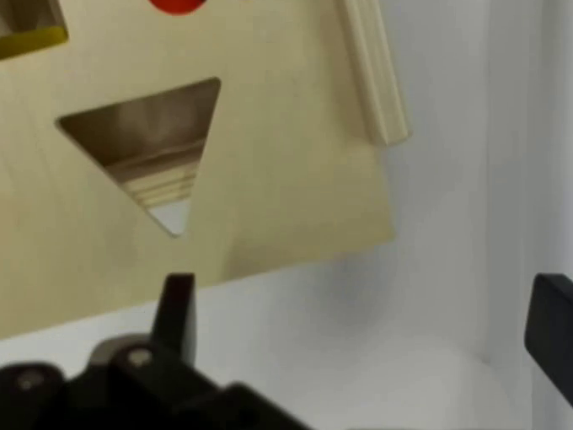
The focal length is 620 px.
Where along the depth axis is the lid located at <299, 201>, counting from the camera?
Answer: About 7.2 in.
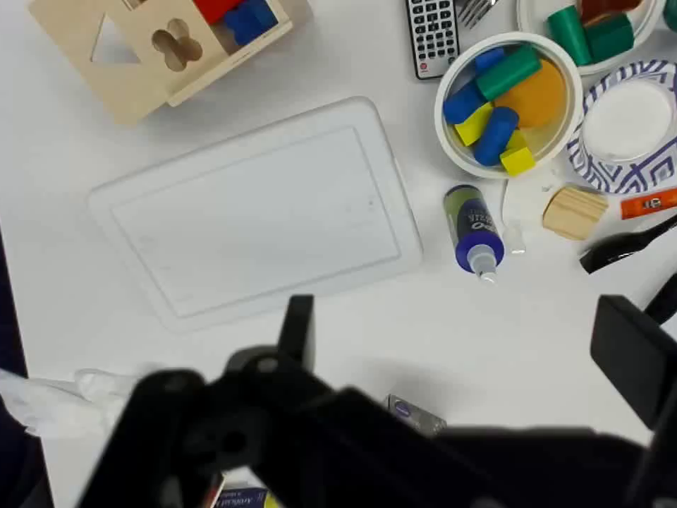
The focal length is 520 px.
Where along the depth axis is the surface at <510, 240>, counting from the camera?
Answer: About 25.9 in.
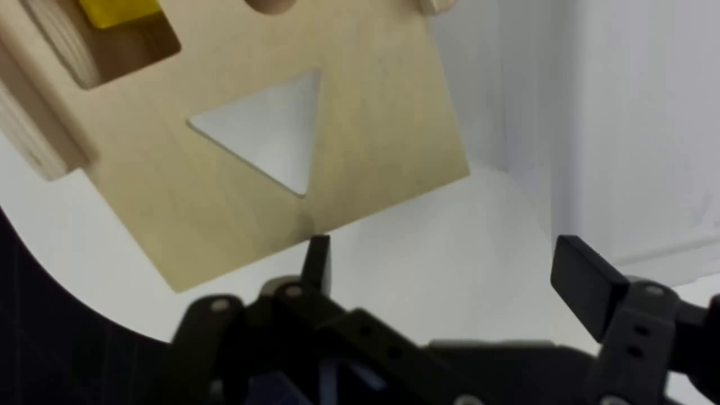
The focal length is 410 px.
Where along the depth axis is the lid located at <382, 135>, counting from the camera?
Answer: About 6.3 in.
